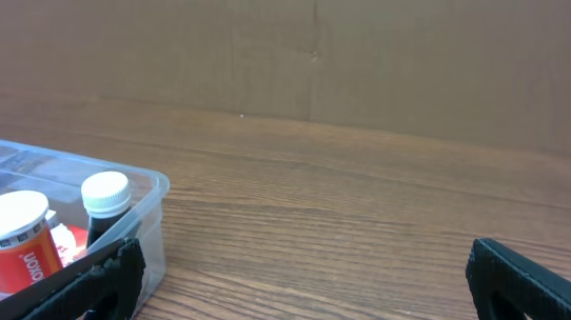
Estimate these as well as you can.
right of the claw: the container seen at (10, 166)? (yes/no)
no
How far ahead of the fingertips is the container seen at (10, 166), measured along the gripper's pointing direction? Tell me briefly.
To be level with the container seen at (10, 166), the gripper must still advance 21.1 centimeters.
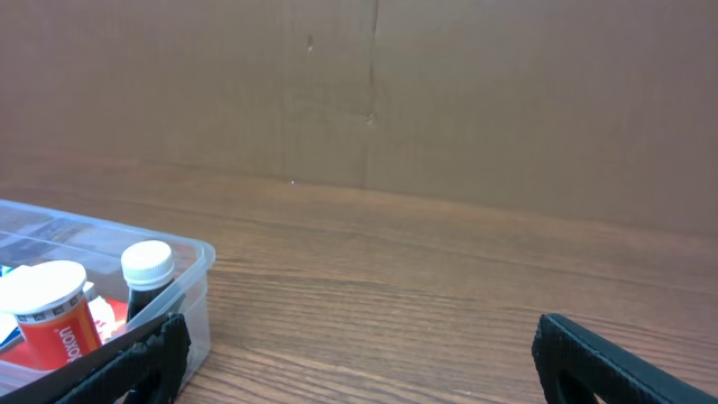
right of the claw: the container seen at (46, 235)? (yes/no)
no
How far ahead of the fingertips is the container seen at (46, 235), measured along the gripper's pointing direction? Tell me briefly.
To be level with the container seen at (46, 235), the gripper must still advance 21.0 centimeters.
